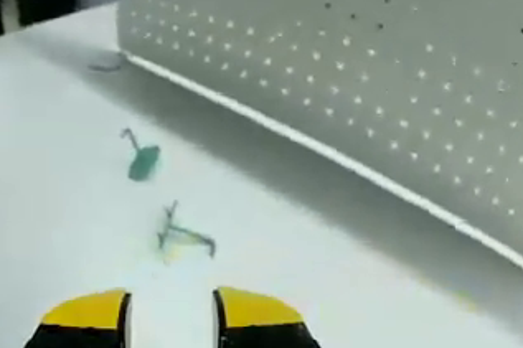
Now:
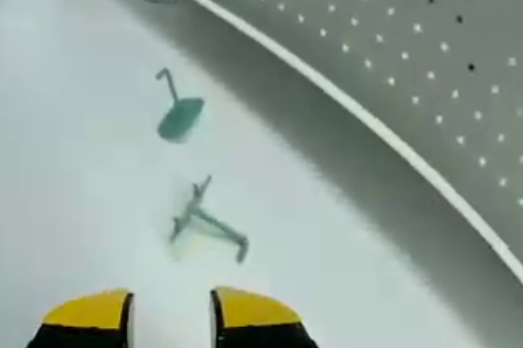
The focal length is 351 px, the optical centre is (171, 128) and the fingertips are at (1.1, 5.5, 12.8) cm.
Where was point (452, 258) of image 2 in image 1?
[403, 233]
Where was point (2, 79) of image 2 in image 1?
out of view
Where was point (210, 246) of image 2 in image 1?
[187, 251]
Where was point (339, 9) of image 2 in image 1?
[260, 55]
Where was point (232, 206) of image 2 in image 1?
[199, 219]
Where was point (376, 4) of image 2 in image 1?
[292, 46]
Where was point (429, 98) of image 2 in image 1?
[359, 117]
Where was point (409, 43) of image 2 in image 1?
[332, 77]
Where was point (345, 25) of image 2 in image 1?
[273, 69]
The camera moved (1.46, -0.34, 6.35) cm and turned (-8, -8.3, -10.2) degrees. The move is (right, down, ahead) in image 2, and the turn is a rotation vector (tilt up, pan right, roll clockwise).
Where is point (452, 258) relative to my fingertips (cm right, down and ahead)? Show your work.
Same point in image 1: (403, 233)
Lens distortion: too large to triangulate
Depth: about 18.3 cm
Right of the camera: about 20.8 cm
Down from the camera: about 9.6 cm
From the fingertips = (right, down, depth) - fingertips = (20.8, 9.6, 18.3) - (1.1, 5.5, 12.8) = (19.7, 4.1, 5.5) cm
Would closing now pinch that exact spot? no
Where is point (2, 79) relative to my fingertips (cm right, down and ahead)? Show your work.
Same point in image 1: out of view, so can't triangulate
Depth: about 27.4 cm
Right of the camera: about -14.5 cm
Down from the camera: about -4.1 cm
From the fingertips = (right, down, depth) - fingertips = (-14.5, -4.1, 27.4) - (1.1, 5.5, 12.8) = (-15.6, -9.6, 14.6) cm
Would closing now pinch that exact spot? no
